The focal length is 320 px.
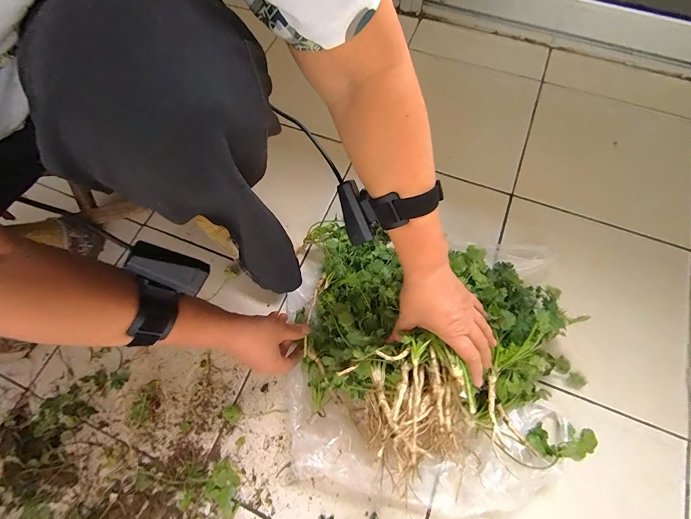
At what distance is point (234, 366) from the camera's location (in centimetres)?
48.7

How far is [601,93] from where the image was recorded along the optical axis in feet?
2.166

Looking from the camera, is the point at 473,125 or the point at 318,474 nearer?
the point at 318,474

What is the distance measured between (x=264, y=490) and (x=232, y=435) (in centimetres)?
8.4

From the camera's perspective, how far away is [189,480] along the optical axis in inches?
16.76

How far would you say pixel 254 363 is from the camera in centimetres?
38.9

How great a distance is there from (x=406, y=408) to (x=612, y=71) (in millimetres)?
851

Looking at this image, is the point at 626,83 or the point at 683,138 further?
the point at 626,83

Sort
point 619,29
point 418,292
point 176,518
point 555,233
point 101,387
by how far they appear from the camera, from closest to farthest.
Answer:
point 418,292
point 176,518
point 101,387
point 555,233
point 619,29

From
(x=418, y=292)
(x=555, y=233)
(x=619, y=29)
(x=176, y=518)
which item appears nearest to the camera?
(x=418, y=292)

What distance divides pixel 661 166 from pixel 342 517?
78.5cm

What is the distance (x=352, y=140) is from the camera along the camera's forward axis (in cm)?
29.1

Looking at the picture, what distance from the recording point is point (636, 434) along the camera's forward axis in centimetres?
44.1

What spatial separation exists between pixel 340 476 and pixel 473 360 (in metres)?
0.224

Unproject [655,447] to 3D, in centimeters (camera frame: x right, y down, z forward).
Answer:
(42.3, 25.7, 43.5)

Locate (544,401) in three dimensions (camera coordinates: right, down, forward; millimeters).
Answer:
(284, 202, 454)

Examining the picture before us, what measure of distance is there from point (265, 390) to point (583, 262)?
565 mm

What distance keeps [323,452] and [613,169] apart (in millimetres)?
732

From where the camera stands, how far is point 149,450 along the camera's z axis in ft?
1.478

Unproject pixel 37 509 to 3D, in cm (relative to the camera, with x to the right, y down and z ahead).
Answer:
(-41.4, 33.6, 42.8)

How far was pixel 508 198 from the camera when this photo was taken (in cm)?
57.6

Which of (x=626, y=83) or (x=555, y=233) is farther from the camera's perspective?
(x=626, y=83)

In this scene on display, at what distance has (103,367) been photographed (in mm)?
490
